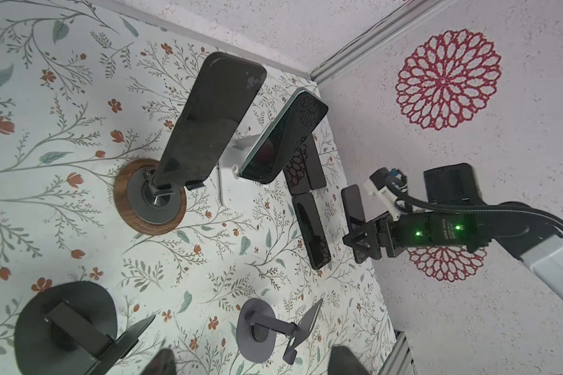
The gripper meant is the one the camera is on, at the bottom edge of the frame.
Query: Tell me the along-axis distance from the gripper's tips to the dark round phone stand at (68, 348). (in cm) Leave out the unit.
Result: 11.7
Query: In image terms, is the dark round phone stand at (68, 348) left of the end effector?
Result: Yes
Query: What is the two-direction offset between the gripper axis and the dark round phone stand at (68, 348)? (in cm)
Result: 17.0 left; 14.2 down
